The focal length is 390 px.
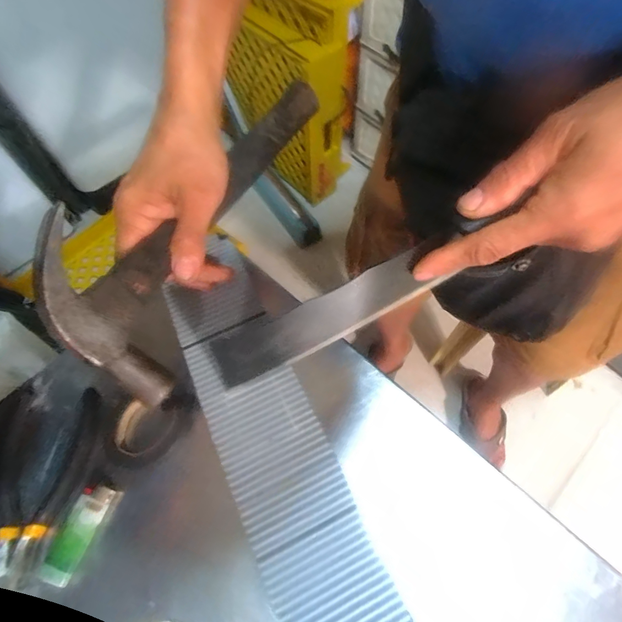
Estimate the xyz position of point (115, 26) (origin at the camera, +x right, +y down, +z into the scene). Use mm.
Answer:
(-542, -787, 1087)

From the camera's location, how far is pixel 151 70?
1.219 metres

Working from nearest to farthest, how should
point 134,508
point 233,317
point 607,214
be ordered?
point 607,214 → point 134,508 → point 233,317

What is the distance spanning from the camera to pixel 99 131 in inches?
46.36

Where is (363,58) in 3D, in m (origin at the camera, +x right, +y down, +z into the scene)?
(0.148, -0.710, 1.104)

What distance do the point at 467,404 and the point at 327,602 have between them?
84.9cm

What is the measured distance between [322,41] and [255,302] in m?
0.959

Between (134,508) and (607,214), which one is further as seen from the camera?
(134,508)

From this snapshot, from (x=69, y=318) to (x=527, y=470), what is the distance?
3.438ft

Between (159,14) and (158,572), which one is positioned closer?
(158,572)

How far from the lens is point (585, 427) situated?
3.108ft

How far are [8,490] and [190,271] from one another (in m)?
0.200

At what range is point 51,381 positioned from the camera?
317mm

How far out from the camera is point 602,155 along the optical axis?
0.188 m

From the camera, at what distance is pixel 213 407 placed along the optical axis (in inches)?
11.23

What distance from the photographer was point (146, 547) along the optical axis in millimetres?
256

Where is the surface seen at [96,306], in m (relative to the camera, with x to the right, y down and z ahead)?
(-0.129, -0.003, 0.236)

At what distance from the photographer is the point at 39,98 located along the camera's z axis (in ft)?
3.337

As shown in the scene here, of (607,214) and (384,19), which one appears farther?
(384,19)

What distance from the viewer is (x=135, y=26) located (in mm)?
1122

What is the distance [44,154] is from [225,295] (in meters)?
1.131

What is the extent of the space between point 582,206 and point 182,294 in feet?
0.917

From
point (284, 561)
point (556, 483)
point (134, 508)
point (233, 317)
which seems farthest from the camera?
point (556, 483)
